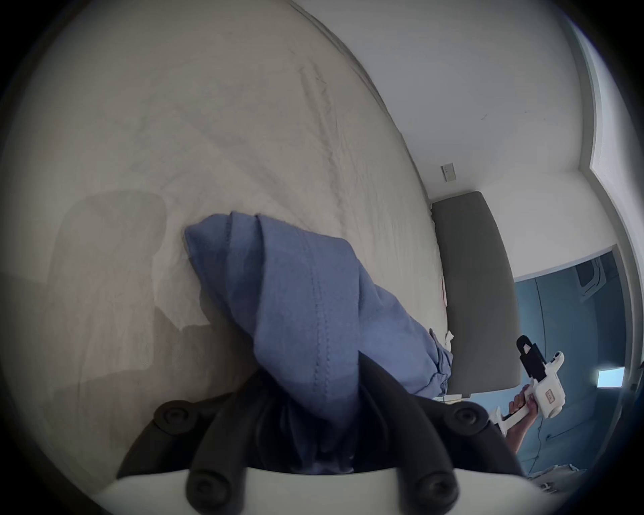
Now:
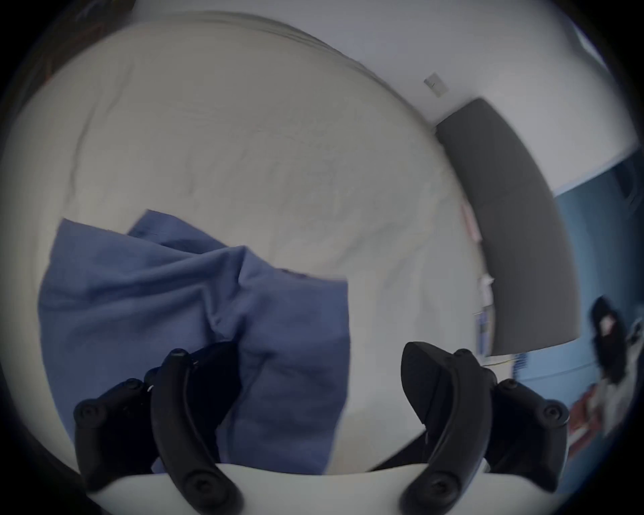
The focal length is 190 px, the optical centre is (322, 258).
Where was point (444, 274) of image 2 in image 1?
[432, 327]
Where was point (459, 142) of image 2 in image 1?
[447, 223]
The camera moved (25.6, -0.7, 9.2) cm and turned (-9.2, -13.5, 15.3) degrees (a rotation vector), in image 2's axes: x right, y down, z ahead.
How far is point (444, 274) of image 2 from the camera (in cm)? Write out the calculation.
In image 1: (432, 327)
Lens distortion: too large to triangulate
Depth ≈ 37.0 cm
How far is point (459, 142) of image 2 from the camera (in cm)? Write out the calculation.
In image 1: (447, 223)
Lens distortion: too large to triangulate
Depth ≈ 86.9 cm
